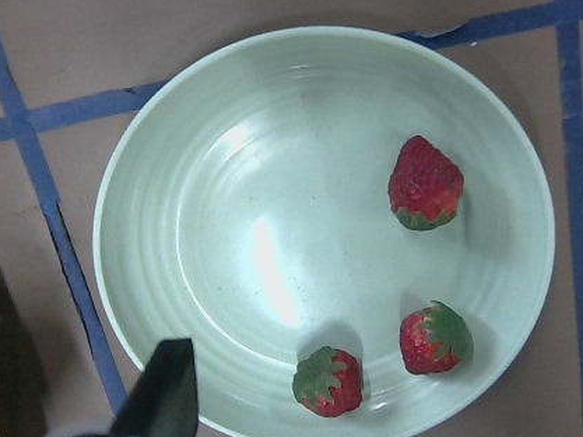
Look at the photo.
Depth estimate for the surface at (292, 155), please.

28.3 centimeters

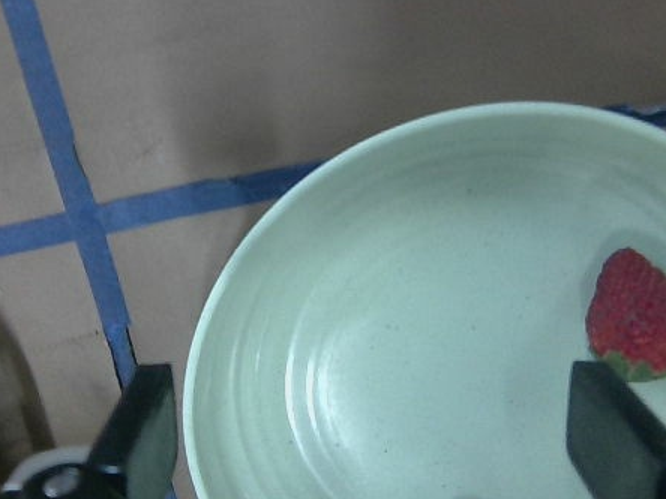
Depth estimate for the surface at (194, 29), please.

20.2 centimeters

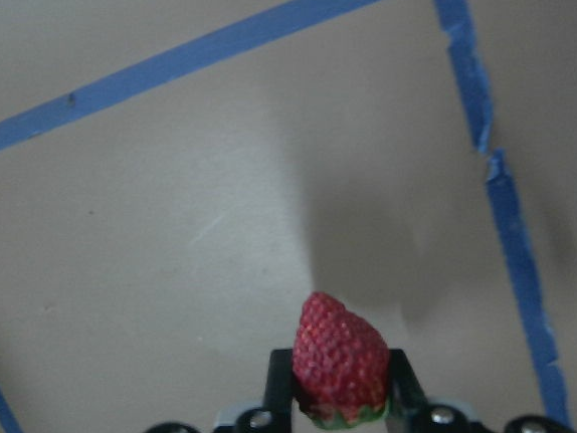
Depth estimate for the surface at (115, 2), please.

16.3 centimeters

